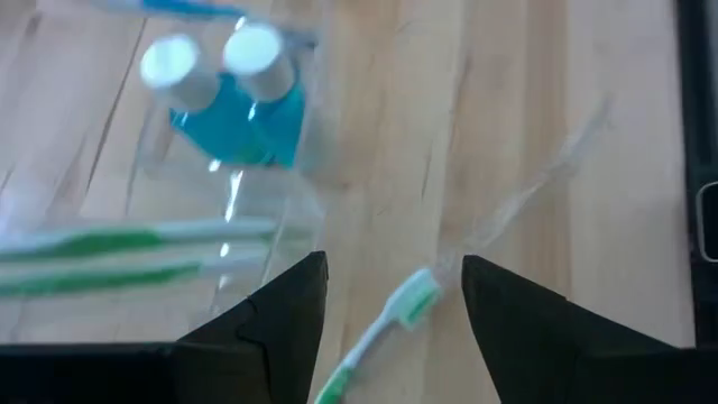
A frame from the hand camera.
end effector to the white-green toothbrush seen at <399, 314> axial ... 7.0 centimetres.
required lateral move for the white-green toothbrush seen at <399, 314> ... Right.
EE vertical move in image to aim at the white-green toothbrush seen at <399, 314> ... Down.
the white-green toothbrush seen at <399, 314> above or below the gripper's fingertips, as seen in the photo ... Below.
